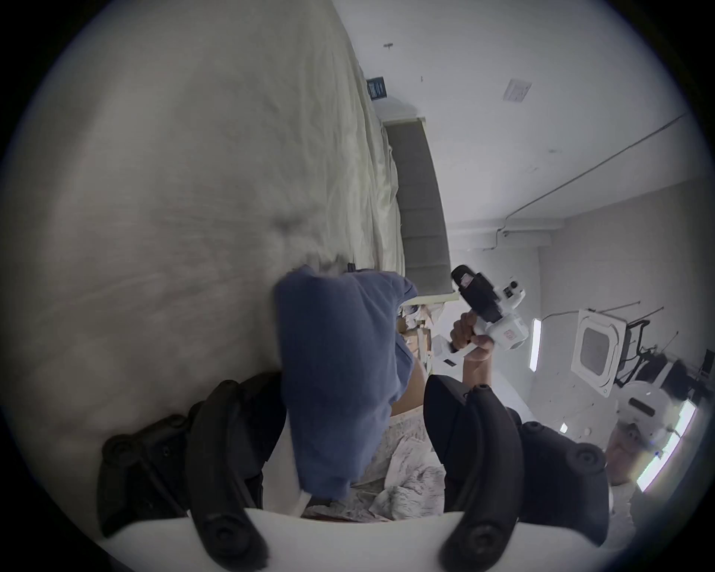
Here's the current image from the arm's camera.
Q1. the camera and the point at (252, 148) less than 4 centimeters apart?
(A) No
(B) Yes
A1. (A) No

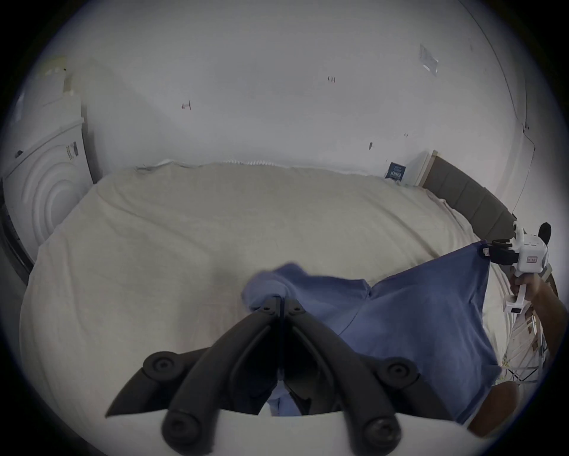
Q2. the camera and the point at (263, 83) less than 90 centimeters apart?
(A) No
(B) Yes
A2. (B) Yes

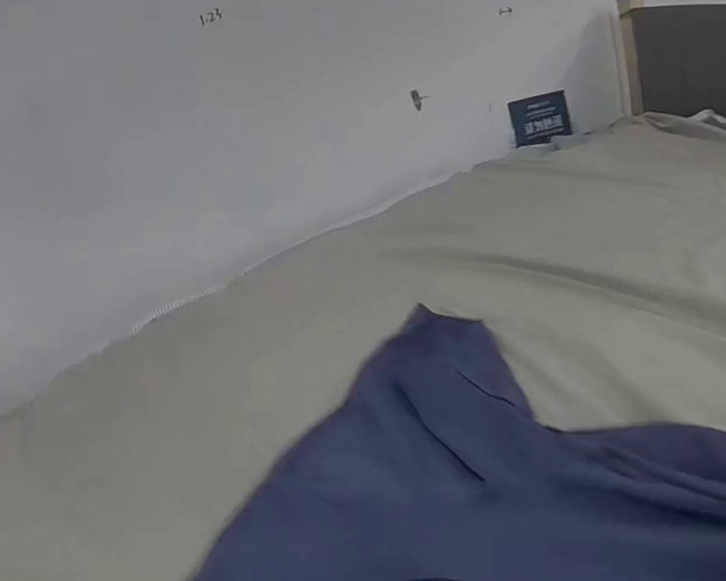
Q3. the camera and the point at (533, 121) less than 48 centimeters apart?
(A) No
(B) Yes
A3. (A) No

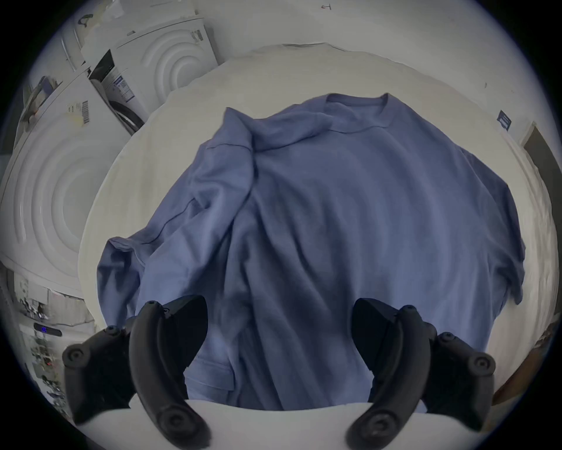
Q4. the camera and the point at (228, 179) less than 22 centimeters apart?
(A) Yes
(B) No
A4. (A) Yes

